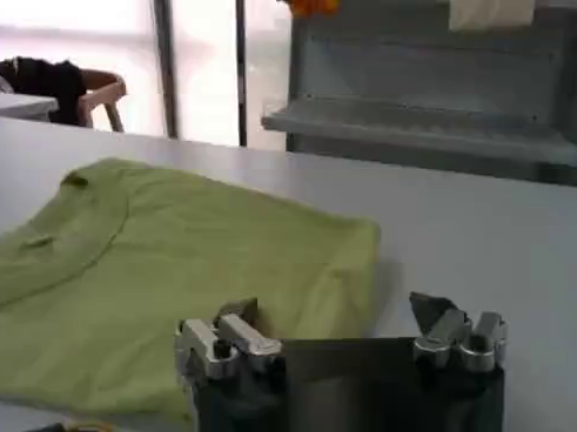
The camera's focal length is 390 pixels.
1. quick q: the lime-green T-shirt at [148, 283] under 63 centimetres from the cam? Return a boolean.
True
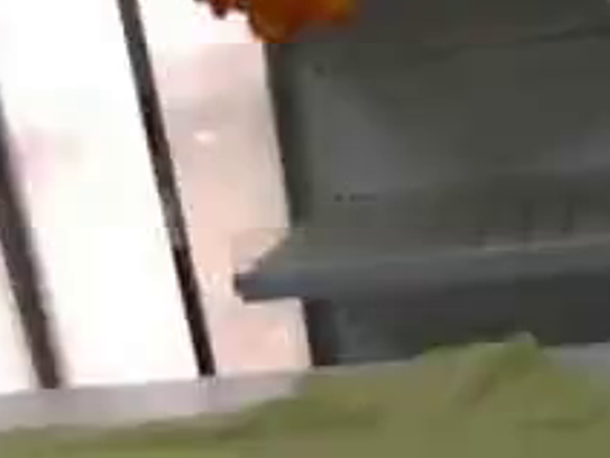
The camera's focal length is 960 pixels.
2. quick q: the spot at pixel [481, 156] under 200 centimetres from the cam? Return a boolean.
True
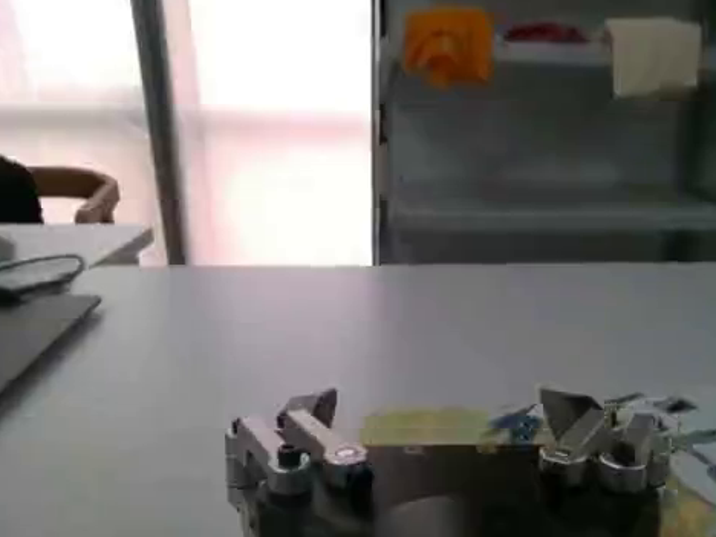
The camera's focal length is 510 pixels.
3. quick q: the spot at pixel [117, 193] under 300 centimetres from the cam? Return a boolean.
True
